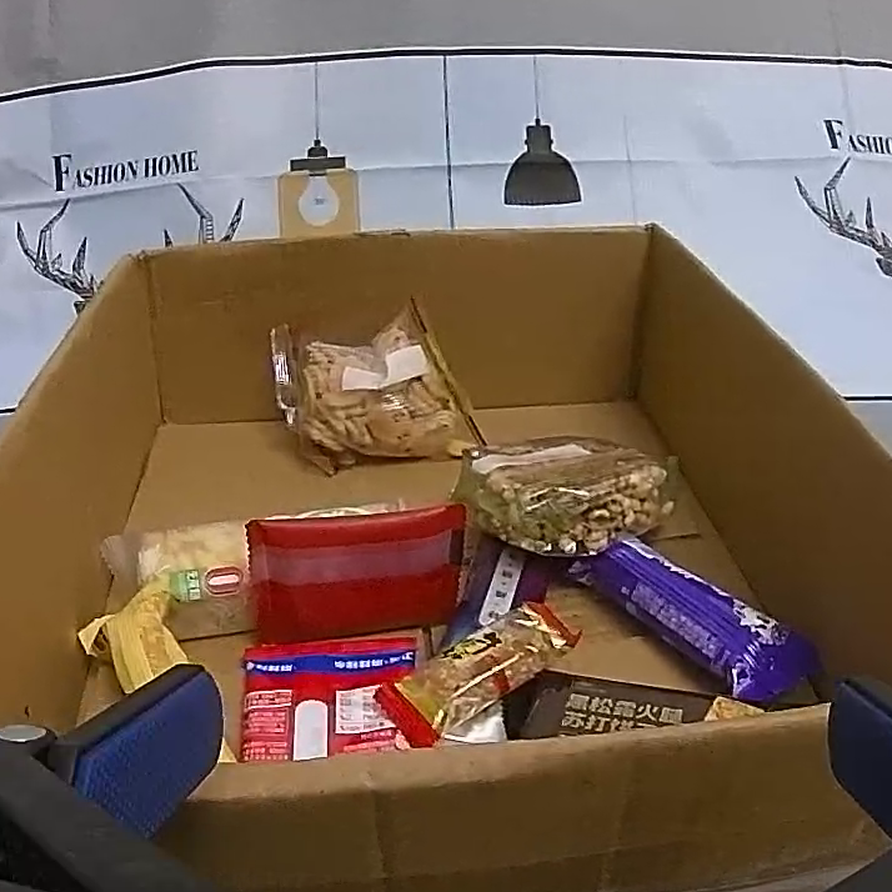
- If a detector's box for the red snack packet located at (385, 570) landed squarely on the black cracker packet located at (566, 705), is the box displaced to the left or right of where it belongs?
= right
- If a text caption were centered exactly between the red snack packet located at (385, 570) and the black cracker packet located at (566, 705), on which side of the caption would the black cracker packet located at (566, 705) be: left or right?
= right
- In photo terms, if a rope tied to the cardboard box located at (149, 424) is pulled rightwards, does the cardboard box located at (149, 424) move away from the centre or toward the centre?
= toward the centre
